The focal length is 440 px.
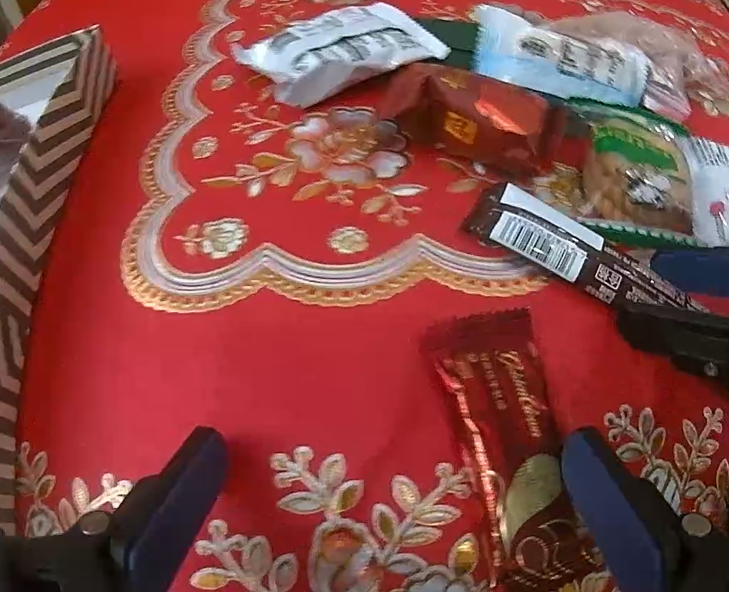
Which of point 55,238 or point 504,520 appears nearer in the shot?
point 504,520

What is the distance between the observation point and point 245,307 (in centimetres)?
13.7

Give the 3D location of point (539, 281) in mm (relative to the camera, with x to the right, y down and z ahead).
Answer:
(60, -5, 142)

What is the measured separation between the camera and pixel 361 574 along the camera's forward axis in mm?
103

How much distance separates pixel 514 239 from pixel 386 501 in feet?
0.30

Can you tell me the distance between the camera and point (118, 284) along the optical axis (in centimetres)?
14.0

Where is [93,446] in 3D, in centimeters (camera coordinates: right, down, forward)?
(-8.8, 4.7, 11.6)

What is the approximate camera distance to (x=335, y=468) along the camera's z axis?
0.381 ft

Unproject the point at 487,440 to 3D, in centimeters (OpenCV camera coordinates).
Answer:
(3.3, 3.9, 11.0)

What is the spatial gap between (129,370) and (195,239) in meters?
0.05

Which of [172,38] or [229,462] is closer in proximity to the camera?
[229,462]

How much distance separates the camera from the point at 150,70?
195 mm

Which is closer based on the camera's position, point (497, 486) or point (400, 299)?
point (497, 486)

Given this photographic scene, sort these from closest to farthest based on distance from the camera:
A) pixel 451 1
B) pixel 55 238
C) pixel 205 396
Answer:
pixel 205 396
pixel 55 238
pixel 451 1

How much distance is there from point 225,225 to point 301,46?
3.35 inches

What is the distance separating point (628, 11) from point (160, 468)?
41.7 cm

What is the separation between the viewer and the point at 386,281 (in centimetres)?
14.1

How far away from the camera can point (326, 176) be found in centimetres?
15.9

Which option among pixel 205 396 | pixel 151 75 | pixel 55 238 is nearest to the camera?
pixel 205 396

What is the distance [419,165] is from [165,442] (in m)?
0.13

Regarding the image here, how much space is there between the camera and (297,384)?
0.13 meters

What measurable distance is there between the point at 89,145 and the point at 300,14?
0.14m

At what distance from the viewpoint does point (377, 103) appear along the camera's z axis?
0.582ft
